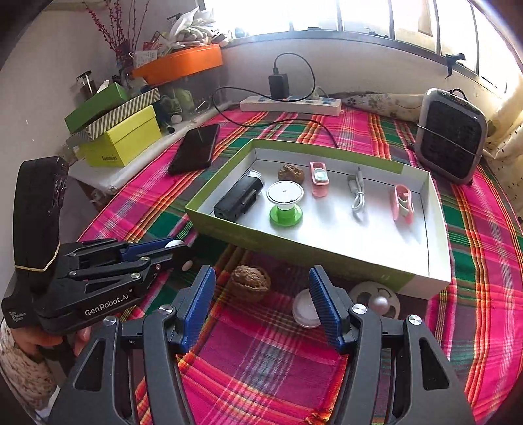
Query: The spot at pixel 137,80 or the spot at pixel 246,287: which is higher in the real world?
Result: the spot at pixel 137,80
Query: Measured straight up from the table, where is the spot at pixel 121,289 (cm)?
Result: 6.6 cm
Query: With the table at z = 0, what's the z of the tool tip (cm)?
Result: 3.4 cm
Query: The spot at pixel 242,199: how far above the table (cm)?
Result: 2.4 cm
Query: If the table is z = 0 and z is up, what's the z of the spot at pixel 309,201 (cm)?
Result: 0.0 cm
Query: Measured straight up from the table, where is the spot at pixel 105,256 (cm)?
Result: 4.6 cm
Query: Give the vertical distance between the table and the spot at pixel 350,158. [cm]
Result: 2.8 cm
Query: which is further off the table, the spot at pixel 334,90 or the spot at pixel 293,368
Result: the spot at pixel 334,90
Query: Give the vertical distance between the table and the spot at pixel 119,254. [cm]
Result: 3.8 cm
